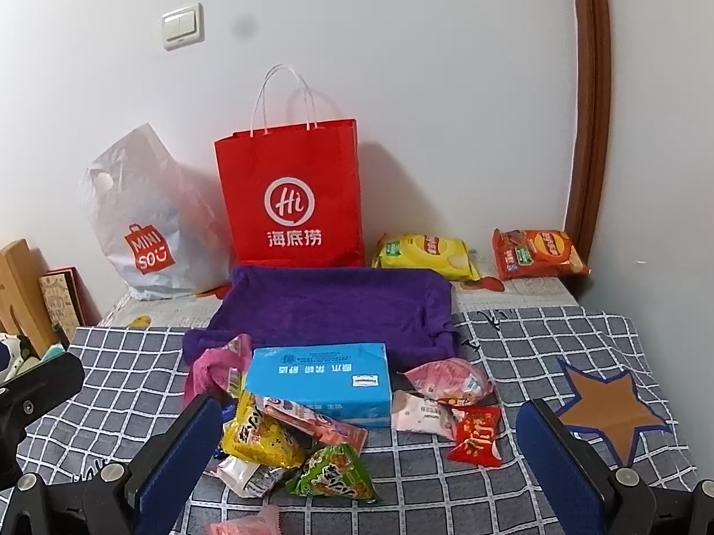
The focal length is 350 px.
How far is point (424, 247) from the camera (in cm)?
63.2
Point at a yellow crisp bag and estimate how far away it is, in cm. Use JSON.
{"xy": [446, 256], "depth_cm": 62.0}
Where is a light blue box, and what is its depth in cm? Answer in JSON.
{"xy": [344, 383], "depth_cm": 34.8}
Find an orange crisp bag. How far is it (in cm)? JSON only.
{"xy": [522, 251], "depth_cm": 62.6}
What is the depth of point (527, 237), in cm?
64.7
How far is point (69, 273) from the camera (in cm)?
70.8
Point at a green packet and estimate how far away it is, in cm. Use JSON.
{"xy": [334, 470], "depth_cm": 27.1}
